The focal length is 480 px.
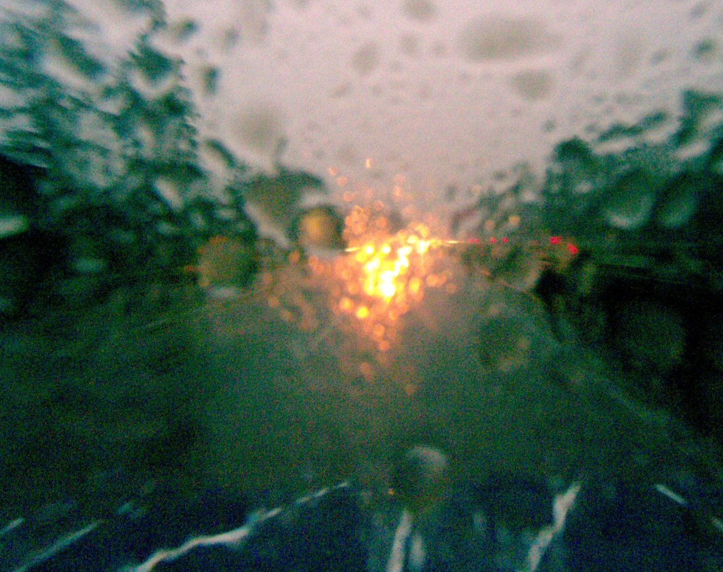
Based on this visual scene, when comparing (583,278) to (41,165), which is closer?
(583,278)

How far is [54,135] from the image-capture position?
48.8 meters

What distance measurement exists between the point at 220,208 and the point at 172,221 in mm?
15240

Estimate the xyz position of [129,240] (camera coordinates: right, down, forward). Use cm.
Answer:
(-2150, -455, 4791)

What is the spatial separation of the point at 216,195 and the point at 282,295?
36088 mm

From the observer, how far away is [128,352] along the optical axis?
8487 mm

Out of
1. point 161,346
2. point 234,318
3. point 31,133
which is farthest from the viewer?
point 31,133

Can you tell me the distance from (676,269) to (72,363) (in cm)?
877

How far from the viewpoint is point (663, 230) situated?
58348 millimetres

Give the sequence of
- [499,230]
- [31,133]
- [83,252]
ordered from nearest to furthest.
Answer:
[83,252]
[31,133]
[499,230]

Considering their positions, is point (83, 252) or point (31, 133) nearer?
point (83, 252)

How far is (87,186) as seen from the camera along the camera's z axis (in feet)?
170

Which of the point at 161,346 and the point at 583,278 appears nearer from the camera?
the point at 161,346

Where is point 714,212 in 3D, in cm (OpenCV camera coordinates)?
(3381, -693, 4149)

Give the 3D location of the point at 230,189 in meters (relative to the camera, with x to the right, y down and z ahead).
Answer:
(-13.05, -10.07, 50.08)

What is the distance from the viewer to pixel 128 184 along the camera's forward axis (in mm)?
50699

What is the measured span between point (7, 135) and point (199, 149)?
16.8 metres

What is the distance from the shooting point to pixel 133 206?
168ft

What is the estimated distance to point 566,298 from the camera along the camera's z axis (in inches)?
373

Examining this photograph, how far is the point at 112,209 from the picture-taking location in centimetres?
4387

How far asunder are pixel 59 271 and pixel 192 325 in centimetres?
2741

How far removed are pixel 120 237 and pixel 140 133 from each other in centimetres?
1377

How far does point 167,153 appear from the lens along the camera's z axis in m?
54.3
